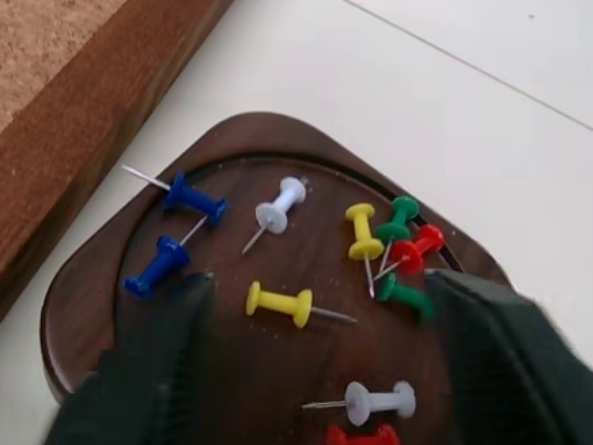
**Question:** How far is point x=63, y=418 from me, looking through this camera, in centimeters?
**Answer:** 6.3 cm

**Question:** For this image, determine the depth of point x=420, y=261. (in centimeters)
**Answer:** 14.1 cm

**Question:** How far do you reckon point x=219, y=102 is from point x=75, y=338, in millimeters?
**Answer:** 77 mm

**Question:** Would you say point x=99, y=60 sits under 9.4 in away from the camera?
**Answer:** yes

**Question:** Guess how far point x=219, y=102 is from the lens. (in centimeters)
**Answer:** 14.6 cm

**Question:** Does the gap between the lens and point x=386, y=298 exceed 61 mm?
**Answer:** yes

